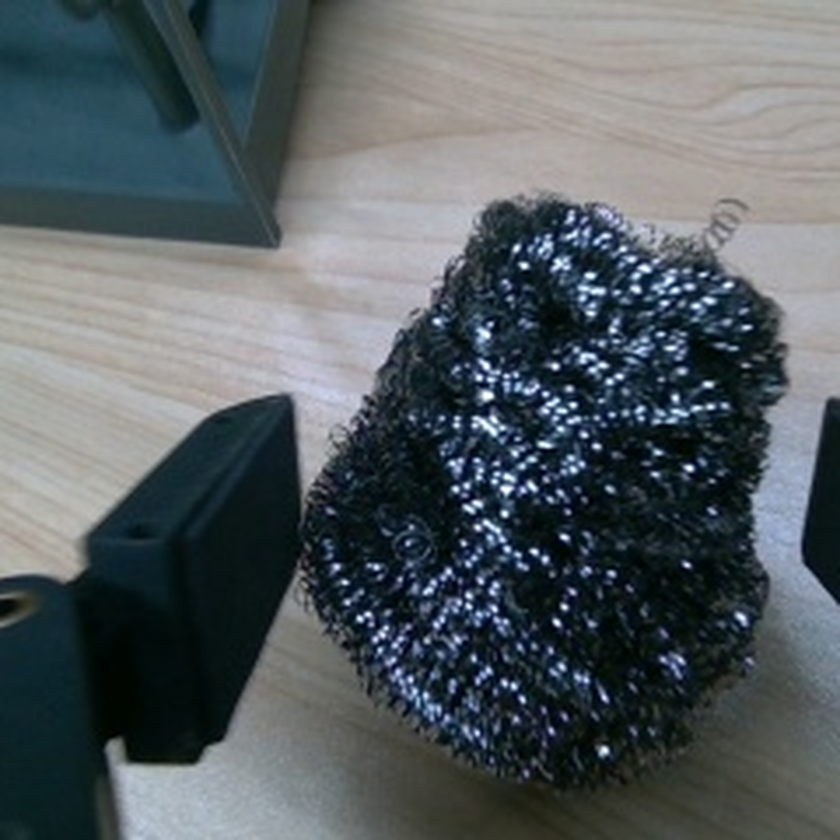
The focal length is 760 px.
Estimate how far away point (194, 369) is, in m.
0.145
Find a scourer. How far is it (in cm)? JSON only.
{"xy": [547, 484], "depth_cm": 7.9}
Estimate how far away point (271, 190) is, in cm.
15.8
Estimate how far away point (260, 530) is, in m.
0.083
